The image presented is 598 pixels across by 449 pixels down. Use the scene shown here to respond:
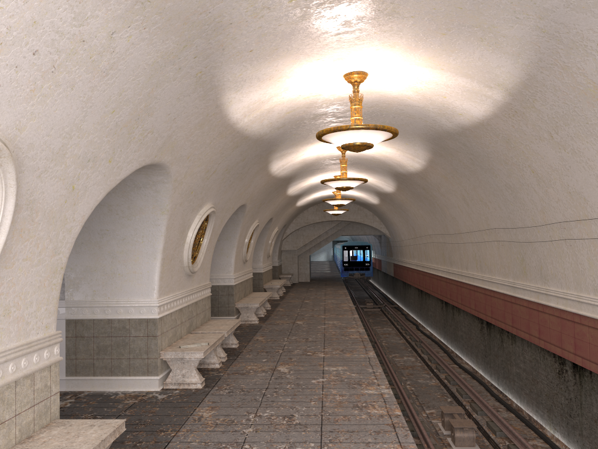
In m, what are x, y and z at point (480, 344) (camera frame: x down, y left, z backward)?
(2.67, -4.04, -11.92)

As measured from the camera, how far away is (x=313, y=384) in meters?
7.39

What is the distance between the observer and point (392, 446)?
5.08 metres

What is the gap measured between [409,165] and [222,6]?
27.5 ft

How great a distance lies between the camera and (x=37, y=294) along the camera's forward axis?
422 centimetres

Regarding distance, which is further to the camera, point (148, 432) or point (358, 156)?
point (358, 156)

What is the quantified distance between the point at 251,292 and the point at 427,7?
40.8ft

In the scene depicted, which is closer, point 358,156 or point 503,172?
point 503,172

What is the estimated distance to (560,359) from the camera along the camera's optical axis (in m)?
7.79

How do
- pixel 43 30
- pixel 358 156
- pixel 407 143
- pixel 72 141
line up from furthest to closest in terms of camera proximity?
pixel 358 156
pixel 407 143
pixel 72 141
pixel 43 30

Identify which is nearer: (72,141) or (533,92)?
(72,141)

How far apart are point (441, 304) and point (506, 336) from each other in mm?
5761

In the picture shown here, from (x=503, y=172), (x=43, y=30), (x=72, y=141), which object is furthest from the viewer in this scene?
(x=503, y=172)

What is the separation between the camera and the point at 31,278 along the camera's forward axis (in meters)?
4.09

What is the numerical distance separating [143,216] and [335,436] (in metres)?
3.67

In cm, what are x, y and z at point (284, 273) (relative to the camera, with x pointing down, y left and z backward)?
(248, 72, -2700)

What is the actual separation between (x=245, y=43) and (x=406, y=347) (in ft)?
41.7

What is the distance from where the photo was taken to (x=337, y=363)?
28.5 ft

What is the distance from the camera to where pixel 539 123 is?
19.6 feet

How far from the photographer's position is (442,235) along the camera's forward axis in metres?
14.4

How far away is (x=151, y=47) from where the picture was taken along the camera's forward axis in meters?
3.94

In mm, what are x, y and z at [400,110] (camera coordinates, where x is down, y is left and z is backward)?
(-1714, -1532, -8077)

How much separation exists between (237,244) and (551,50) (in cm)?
963
